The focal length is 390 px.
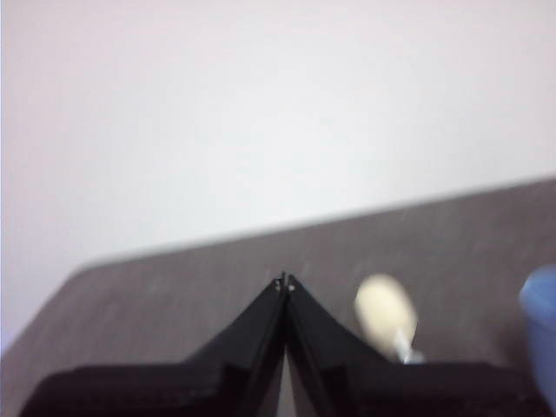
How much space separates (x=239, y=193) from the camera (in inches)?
29.46

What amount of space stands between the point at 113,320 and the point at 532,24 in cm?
85.0

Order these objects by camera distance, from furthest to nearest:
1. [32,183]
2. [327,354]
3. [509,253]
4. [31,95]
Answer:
[32,183], [31,95], [509,253], [327,354]

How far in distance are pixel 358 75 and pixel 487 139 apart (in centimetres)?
28.6

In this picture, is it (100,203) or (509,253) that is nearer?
(509,253)

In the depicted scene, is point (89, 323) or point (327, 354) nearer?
point (327, 354)

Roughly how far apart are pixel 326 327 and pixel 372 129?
2.221 ft

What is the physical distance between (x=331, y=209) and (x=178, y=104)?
344 millimetres

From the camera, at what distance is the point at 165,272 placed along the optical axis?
2.284ft

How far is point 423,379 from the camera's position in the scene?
5.5 centimetres

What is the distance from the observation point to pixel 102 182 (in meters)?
0.72

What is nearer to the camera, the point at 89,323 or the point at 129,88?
the point at 89,323

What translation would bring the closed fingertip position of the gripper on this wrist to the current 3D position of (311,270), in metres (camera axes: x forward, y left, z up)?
(0.486, -0.043, -0.070)

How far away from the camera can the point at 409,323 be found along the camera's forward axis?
422 millimetres

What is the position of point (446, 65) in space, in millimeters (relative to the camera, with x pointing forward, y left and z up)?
(703, -288, 255)

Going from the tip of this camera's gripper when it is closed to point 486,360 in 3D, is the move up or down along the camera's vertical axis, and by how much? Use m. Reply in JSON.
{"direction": "down", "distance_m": 0.125}

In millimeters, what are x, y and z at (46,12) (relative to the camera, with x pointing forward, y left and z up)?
(620, 374, 310)

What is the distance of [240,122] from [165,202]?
8.16 inches

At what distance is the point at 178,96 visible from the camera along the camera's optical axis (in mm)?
680

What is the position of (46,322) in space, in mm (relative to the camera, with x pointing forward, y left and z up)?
(604, 362, -173)

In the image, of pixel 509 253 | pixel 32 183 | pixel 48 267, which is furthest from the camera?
pixel 48 267

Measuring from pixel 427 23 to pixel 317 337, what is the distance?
72.2 cm

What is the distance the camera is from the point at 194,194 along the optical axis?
29.17 inches

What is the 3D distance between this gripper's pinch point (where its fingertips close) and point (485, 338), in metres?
0.38

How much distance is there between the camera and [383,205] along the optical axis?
2.581 feet

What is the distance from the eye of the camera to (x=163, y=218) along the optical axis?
752 millimetres

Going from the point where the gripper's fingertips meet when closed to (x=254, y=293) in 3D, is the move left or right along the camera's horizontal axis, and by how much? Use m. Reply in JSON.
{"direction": "left", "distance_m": 0.044}
